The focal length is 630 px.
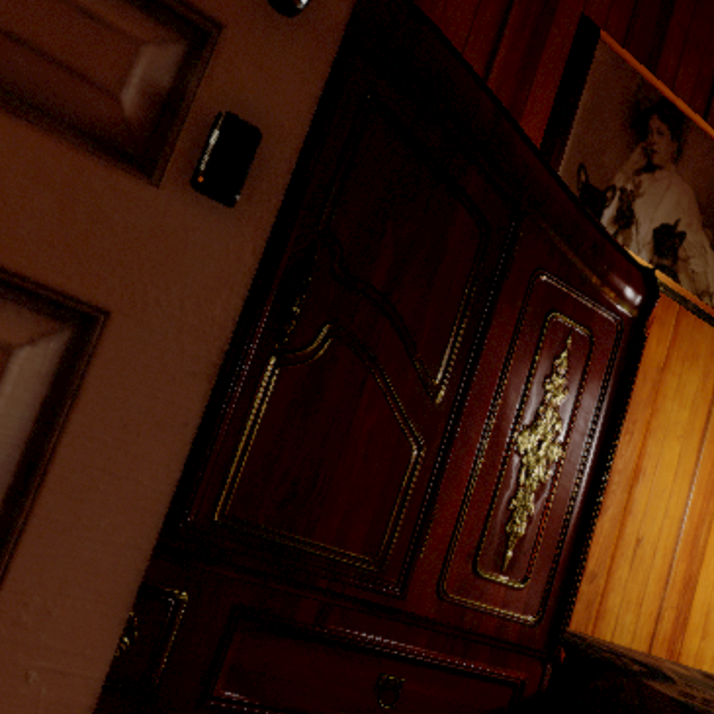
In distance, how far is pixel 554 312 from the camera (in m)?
1.27

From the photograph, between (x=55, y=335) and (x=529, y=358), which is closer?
(x=55, y=335)

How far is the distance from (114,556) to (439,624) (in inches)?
25.7

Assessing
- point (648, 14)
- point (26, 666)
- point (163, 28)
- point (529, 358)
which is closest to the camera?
point (26, 666)

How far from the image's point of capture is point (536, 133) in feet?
6.49

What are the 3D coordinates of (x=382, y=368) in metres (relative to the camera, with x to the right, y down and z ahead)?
(0.04, 0.02, 1.05)

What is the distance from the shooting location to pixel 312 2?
80 centimetres

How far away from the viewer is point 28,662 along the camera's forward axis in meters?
0.61

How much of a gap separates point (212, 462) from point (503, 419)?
22.5 inches

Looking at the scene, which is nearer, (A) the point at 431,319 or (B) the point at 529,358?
(A) the point at 431,319

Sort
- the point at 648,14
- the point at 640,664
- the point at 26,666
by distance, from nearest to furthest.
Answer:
1. the point at 26,666
2. the point at 640,664
3. the point at 648,14

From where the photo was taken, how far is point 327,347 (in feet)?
3.26

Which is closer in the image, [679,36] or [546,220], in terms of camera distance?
[546,220]

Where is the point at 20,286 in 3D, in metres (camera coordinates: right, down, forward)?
(-0.36, -0.07, 0.62)

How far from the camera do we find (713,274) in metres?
2.40

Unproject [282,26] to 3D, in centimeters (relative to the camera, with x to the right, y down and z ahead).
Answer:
(-10, -40, 78)

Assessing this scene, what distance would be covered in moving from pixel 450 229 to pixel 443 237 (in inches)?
0.9

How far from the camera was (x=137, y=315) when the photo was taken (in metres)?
0.68

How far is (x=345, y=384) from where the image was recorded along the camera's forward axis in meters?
1.01

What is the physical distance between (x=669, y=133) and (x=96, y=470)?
2270mm

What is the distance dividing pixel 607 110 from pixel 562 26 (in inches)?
11.6

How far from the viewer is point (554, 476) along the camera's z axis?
4.16 feet

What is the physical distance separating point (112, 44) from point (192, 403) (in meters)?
0.41
